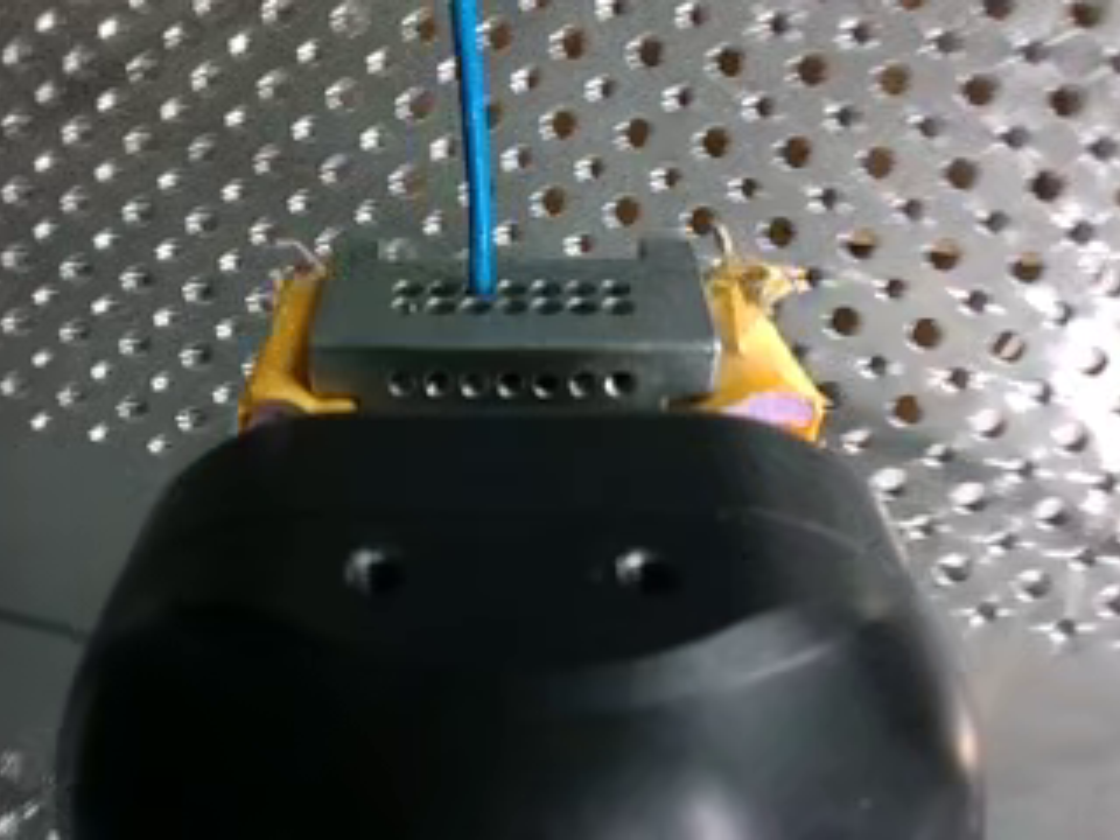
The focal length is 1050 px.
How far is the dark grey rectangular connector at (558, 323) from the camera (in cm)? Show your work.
Real span ≈ 4.7 cm
Endpoints: (313, 323), (712, 323)
Apparent span = 712 - 313 = 399 px
Depth = focal length × real span / apparent span = 1050 × 4.7 / 399 = 12.4 cm
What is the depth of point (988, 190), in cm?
25.9
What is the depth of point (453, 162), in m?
0.29
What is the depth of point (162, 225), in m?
0.31
